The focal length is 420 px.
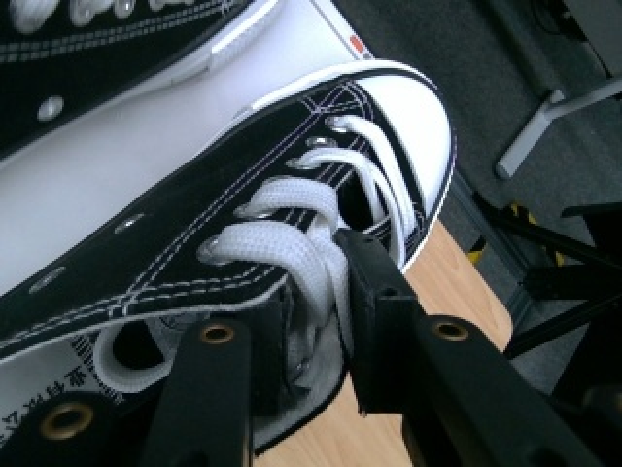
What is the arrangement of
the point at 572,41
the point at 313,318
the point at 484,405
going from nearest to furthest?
the point at 484,405, the point at 313,318, the point at 572,41

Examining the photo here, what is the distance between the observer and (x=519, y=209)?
147.6cm

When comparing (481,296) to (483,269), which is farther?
(483,269)

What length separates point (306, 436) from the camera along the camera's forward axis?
0.364 metres

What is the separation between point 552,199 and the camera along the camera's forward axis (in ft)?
5.482

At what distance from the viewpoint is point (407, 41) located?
1.456 meters

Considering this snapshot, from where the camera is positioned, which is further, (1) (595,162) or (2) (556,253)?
(1) (595,162)

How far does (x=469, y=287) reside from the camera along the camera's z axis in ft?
1.573

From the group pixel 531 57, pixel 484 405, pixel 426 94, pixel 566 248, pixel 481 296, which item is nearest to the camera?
pixel 484 405

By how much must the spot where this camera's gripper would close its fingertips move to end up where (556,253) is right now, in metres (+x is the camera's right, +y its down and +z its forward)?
(0.808, 0.061, 1.357)

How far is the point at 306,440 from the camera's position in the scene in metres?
0.364

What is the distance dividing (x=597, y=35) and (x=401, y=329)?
1.761 m

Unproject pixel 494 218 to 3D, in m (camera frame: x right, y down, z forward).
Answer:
(0.583, -0.047, 1.409)

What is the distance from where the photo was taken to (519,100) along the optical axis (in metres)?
1.676

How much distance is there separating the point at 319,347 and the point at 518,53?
6.389 ft

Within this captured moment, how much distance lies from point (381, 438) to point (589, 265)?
1192 millimetres

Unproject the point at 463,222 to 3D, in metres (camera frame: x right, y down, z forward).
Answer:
(0.481, -0.034, 1.395)

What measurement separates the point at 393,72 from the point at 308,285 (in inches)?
5.19

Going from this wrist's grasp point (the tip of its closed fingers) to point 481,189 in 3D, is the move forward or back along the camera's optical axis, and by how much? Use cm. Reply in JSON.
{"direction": "forward", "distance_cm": 138.9}

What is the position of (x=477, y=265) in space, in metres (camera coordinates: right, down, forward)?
(0.521, 0.101, 1.389)

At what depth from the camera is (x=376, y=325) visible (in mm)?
78

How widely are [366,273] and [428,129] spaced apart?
0.125 m

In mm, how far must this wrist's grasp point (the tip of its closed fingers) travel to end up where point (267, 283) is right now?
30

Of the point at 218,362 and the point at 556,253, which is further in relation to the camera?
the point at 556,253

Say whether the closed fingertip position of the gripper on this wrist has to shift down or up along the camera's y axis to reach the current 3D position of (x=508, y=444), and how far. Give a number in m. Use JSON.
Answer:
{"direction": "down", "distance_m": 0.018}

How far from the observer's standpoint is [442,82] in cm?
149.9

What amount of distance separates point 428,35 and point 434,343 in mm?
1645
